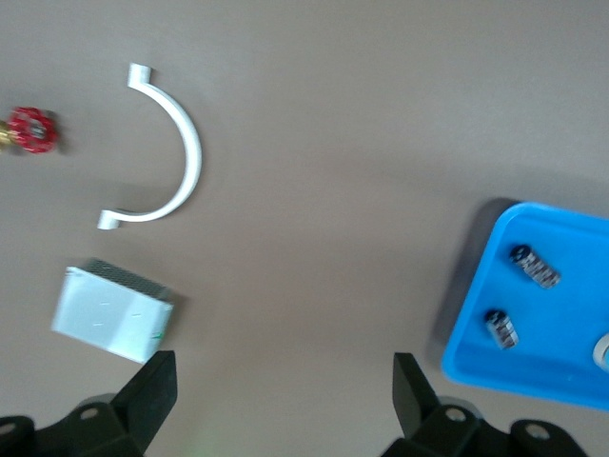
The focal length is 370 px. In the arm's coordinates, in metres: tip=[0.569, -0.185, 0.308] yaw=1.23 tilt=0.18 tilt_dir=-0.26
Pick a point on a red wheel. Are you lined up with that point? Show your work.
Red wheel: at (30, 128)
Where the gripper would land: (295, 215)
Error right in the picture ≈ -0.286 m
Error up in the picture ≈ 0.113 m
Picture right, in the arm's axes = (cos(yaw), sin(yaw)) = (cos(1.23), sin(1.23)) = (0.334, 0.942)
Picture up, in the arm's axes = (-sin(yaw), cos(yaw)) = (-0.942, 0.334)
Move = error right × picture right + error up × picture up = -0.286 × (0.334, 0.942) + 0.113 × (-0.942, 0.334) = (-0.202, -0.232) m
Goal = tip + move = (0.569, -0.185) + (-0.202, -0.232) = (0.367, -0.417) m
Distance to move = √((-0.202)² + (-0.232)²) = 0.308 m
Lined up (within 0.02 m)? 0.308 ≥ 0.02, so no
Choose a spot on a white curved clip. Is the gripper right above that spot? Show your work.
White curved clip: at (110, 218)
Where the gripper would land: (295, 215)
Error right in the picture ≈ -0.224 m
Error up in the picture ≈ 0.006 m
Picture right, in the arm's axes = (cos(yaw), sin(yaw)) = (cos(1.23), sin(1.23)) = (0.334, 0.942)
Picture up, in the arm's axes = (-sin(yaw), cos(yaw)) = (-0.942, 0.334)
Move = error right × picture right + error up × picture up = -0.224 × (0.334, 0.942) + 0.006 × (-0.942, 0.334) = (-0.080, -0.209) m
Goal = tip + move = (0.569, -0.185) + (-0.080, -0.209) = (0.489, -0.394) m
Distance to move = √((-0.080)² + (-0.209)²) = 0.224 m
Lined up (within 0.02 m)? 0.224 ≥ 0.02, so no
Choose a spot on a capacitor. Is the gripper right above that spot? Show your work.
Capacitor: at (538, 270)
Where the gripper would land: (295, 215)
Error right in the picture ≈ 0.304 m
Error up in the picture ≈ -0.071 m
Picture right, in the arm's axes = (cos(yaw), sin(yaw)) = (cos(1.23), sin(1.23)) = (0.334, 0.942)
Picture up, in the arm's axes = (-sin(yaw), cos(yaw)) = (-0.942, 0.334)
Move = error right × picture right + error up × picture up = 0.304 × (0.334, 0.942) + (-0.071) × (-0.942, 0.334) = (0.168, 0.263) m
Goal = tip + move = (0.569, -0.185) + (0.168, 0.263) = (0.737, 0.078) m
Distance to move = √(0.168² + 0.263²) = 0.312 m
Lined up (within 0.02 m)? 0.312 ≥ 0.02, so no
